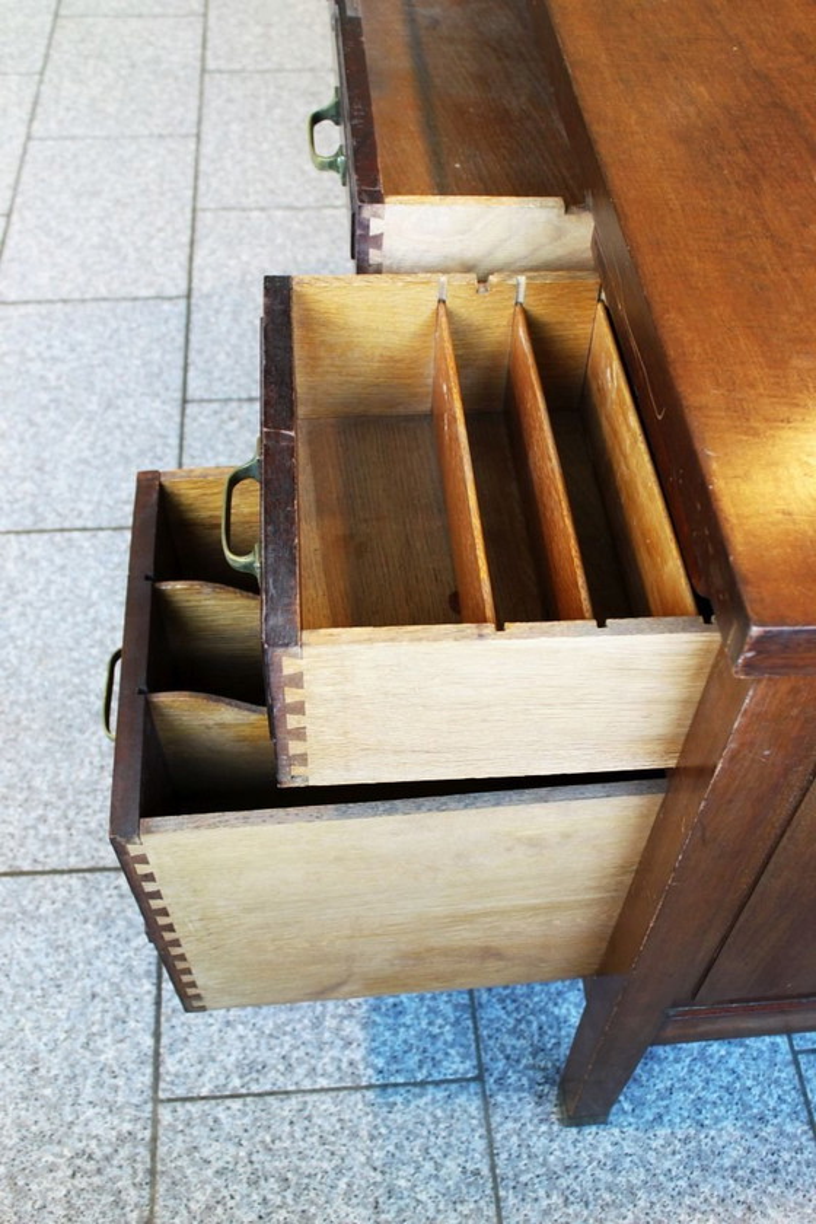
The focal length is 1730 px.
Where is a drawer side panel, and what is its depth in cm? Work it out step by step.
Position in the image: (399, 896)
Opposite edges: (168, 918), (631, 870)
Size in the image = √((631 - 168)² + (918 - 870)²) = 465 px
Real size ≈ 36.5 cm
Distance from the camera = focal length · real size / size in the image = 1730 · 36.5 / 465 = 135.8 cm
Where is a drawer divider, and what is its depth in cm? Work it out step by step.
Position in the image: (458, 480)
Opposite edges: (440, 302), (478, 622)
Size in the image = √((478 - 440)² + (622 - 302)²) = 322 px
Real size ≈ 24.6 cm
Distance from the camera = focal length · real size / size in the image = 1730 · 24.6 / 322 = 132.2 cm
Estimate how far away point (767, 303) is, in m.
1.131
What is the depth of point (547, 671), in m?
1.160
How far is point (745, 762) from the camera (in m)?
1.113
